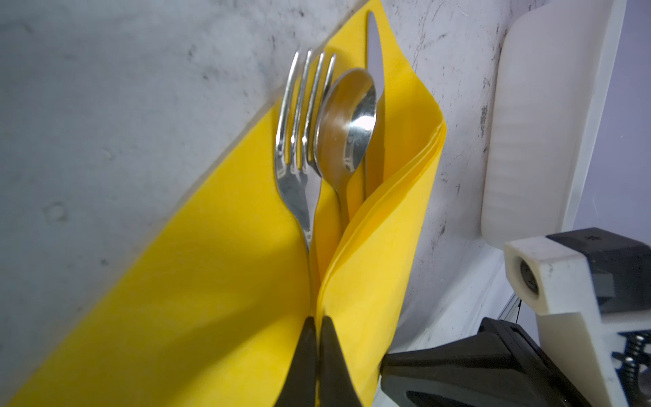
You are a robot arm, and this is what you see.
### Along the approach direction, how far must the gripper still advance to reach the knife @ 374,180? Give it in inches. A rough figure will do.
Approximately 2 in.

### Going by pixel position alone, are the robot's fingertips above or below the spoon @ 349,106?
Below.

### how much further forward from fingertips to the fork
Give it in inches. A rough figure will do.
Approximately 1 in.

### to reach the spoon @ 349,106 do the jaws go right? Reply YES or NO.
YES.

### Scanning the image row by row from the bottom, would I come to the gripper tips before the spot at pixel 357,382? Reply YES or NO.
NO.

